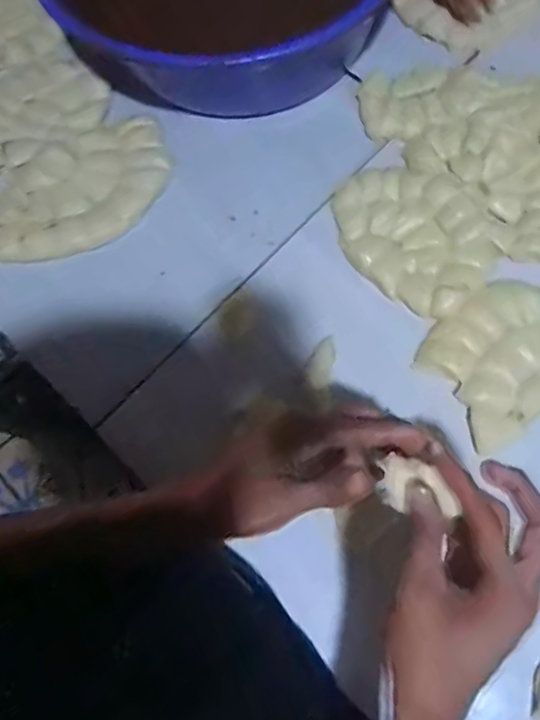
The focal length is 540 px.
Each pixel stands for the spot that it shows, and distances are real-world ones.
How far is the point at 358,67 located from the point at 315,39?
0.167 m

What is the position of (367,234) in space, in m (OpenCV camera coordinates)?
(0.106, -0.137, 0.558)

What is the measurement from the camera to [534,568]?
307 mm

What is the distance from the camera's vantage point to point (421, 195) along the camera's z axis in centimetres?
56.0

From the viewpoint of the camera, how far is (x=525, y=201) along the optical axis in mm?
547

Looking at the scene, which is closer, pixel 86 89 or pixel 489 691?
pixel 489 691

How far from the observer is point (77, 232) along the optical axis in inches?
24.45

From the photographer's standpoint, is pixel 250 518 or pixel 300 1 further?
pixel 300 1

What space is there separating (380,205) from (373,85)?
0.173 metres

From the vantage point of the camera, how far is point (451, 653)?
0.293 m

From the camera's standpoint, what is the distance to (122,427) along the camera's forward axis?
57.4 centimetres

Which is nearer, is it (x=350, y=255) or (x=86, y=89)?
(x=350, y=255)

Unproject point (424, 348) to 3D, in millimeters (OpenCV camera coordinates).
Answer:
(158, -15, 533)

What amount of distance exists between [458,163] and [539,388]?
26.4 cm

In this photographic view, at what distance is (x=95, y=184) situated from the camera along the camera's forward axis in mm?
624

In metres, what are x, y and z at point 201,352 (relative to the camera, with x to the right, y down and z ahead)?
(-0.065, -0.014, 0.573)

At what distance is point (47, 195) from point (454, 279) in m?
0.457

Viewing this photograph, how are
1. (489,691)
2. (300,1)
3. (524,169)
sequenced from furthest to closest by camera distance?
(300,1) > (524,169) > (489,691)

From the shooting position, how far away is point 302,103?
2.068 feet

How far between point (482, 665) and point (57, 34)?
798 mm

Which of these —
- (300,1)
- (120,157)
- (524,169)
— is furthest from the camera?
(300,1)

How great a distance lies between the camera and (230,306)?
1.861 feet

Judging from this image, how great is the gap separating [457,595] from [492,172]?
452 millimetres
